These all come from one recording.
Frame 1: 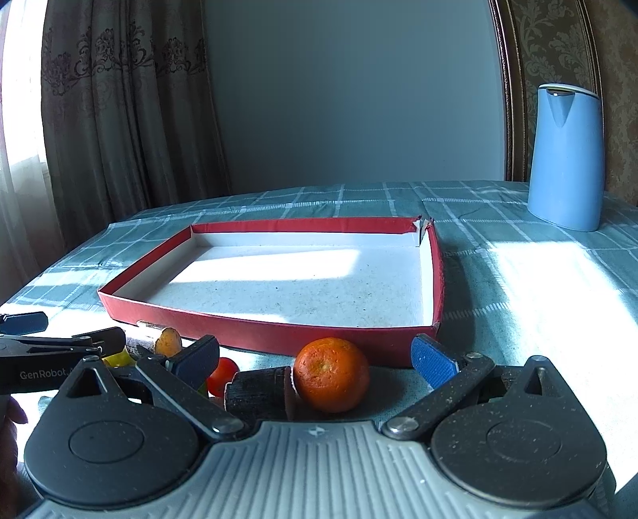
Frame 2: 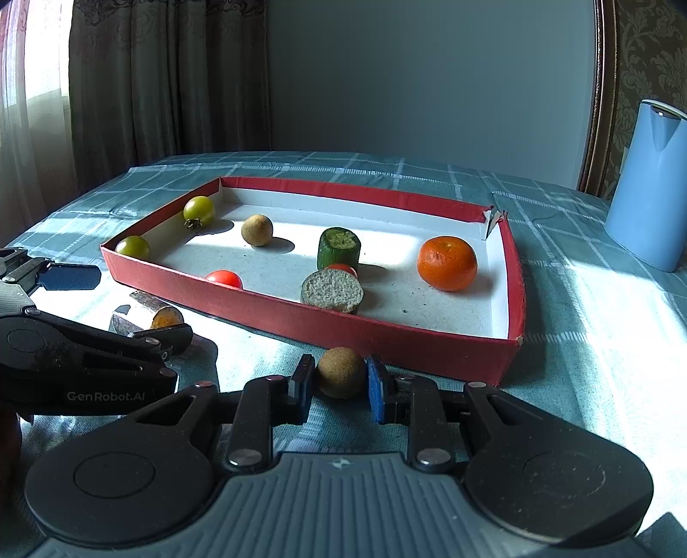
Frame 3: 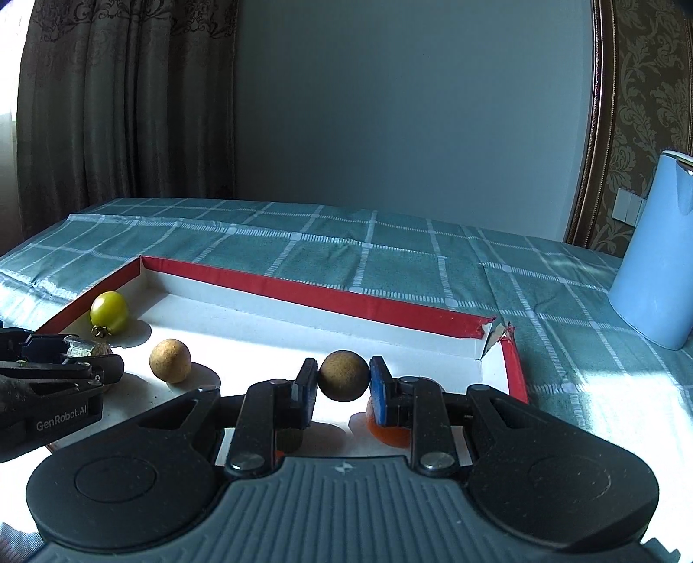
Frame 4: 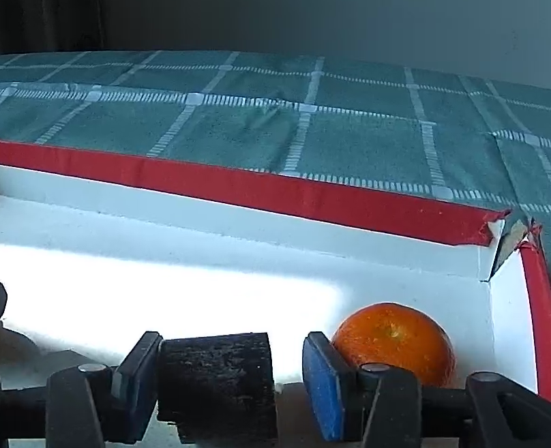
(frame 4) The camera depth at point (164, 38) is 119.1 cm.
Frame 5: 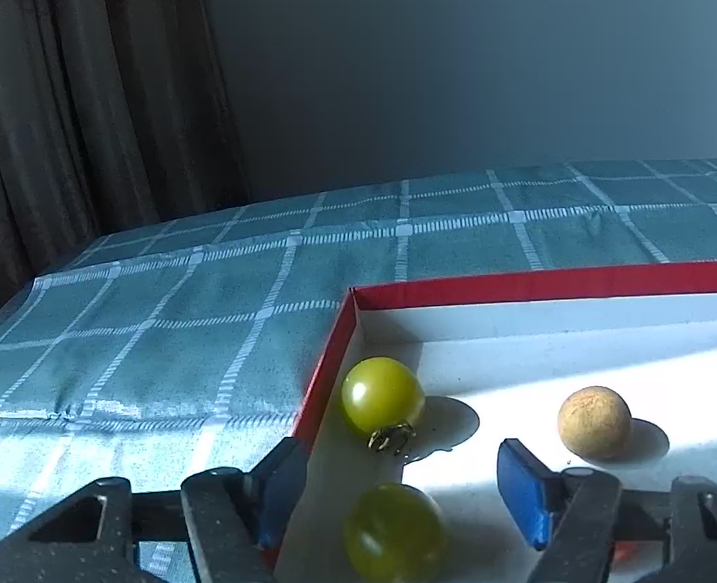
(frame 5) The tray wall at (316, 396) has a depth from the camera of 20.4 cm.
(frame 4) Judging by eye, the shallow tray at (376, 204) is 22.9 cm from the camera.
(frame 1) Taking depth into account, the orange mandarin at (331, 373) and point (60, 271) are 56.7 cm apart.
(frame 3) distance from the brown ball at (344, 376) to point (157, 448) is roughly 8.8 cm
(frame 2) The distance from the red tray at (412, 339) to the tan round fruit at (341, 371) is 4.3 cm.
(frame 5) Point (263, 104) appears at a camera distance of 118.7 cm.
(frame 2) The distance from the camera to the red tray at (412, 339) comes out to 15.6 cm.
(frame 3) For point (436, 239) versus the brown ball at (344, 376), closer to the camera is the brown ball at (344, 376).
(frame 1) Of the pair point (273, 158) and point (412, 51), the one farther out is point (273, 158).
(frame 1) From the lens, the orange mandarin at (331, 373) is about 15.3 cm away.
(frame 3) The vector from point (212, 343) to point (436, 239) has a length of 34.7 cm.
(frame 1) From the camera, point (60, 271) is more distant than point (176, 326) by 19.0 cm.
